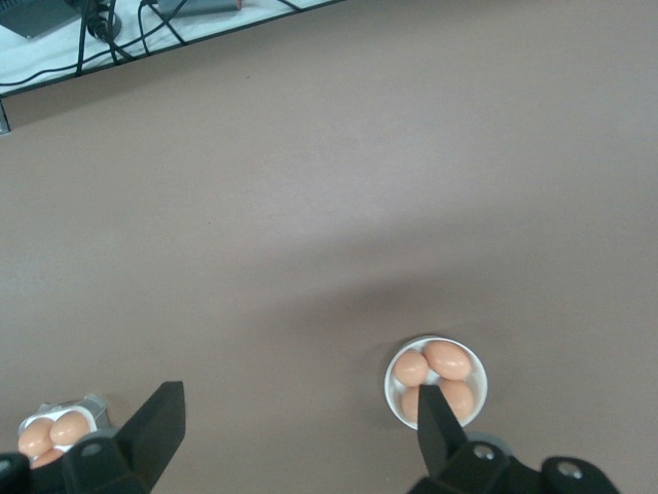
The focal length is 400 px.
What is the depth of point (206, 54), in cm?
49.9
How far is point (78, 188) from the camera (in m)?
0.525
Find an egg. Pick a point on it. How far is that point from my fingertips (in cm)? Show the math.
Where the fingertips would meet: pixel (305, 393), depth: about 16.4 cm
Egg: pixel (448, 360), depth: about 47.2 cm
Ahead = object depth - fingertip depth = 47.2 - 16.4 = 30.8 cm
Right of the fingertips: about 15.0 cm
Down from the fingertips: about 7.3 cm
Straight-line distance = sqrt(ahead^2 + right^2 + down^2) = sqrt(30.8^2 + 15.0^2 + 7.3^2) = 35.0 cm
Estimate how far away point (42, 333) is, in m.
0.547
